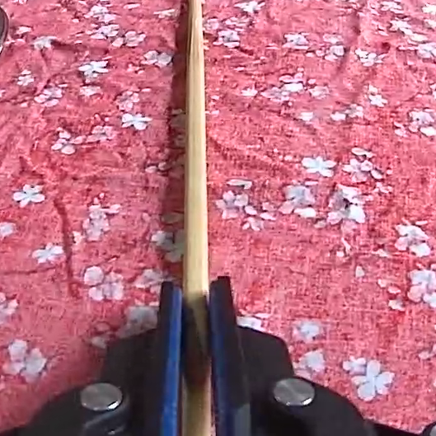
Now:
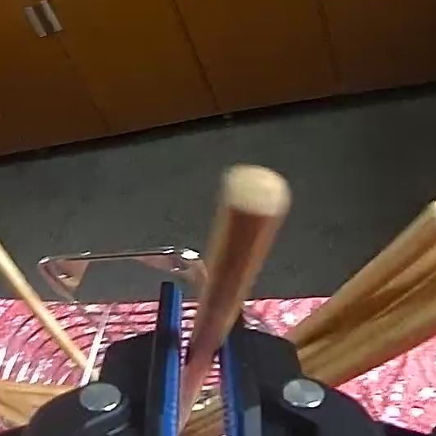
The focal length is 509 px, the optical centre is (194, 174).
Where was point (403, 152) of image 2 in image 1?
hidden
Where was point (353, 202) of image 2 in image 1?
hidden
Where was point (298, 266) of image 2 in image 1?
hidden
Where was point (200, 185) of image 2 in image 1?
out of view
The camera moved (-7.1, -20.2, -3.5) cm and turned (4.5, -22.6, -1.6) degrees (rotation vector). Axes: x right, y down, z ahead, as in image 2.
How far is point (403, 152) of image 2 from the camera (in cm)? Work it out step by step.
In image 1: hidden, so can't triangulate
Estimated depth: about 121.8 cm
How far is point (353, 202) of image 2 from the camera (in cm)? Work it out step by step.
In image 1: hidden, so can't triangulate
Estimated depth: about 116.7 cm
